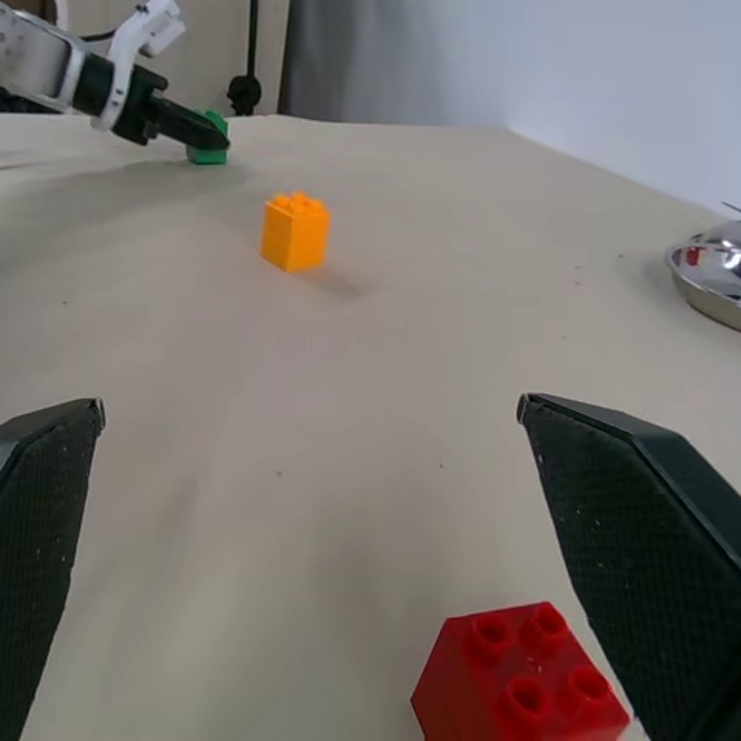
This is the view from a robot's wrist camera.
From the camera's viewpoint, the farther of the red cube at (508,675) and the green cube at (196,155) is the green cube.
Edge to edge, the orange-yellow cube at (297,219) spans 40 mm.
